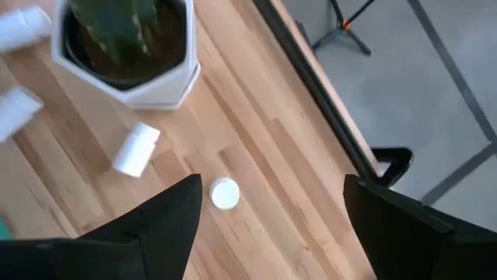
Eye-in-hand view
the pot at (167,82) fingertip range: 204 mm
